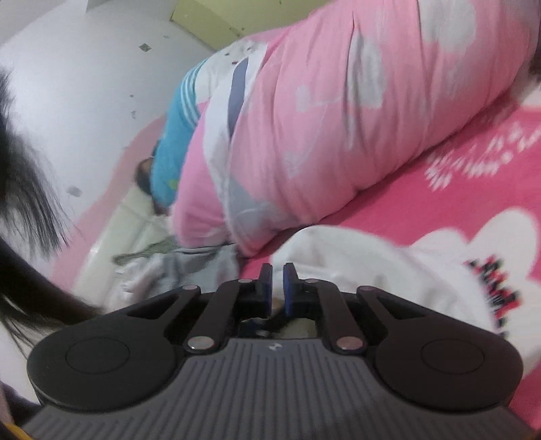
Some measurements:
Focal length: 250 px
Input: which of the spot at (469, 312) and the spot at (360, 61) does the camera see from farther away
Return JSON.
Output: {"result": "spot at (360, 61)"}
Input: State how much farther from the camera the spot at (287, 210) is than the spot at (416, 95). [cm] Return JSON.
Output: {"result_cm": 17.2}
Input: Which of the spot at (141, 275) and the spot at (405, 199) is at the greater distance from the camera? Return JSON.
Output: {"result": "spot at (141, 275)"}
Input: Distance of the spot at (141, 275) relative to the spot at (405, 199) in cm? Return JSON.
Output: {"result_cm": 67.7}
